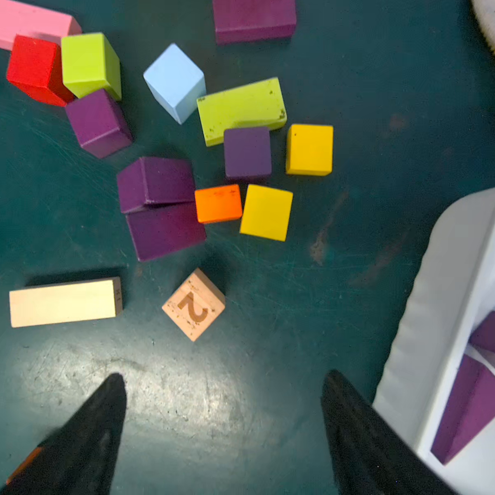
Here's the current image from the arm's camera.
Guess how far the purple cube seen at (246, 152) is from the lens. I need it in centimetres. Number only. 18.2
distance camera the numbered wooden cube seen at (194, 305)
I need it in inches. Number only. 7.0
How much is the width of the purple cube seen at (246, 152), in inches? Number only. 1.2
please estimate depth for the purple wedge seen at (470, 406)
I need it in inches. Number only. 6.7
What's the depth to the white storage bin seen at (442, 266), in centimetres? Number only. 17.2
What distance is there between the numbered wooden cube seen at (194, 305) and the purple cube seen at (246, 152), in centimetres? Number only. 9.9
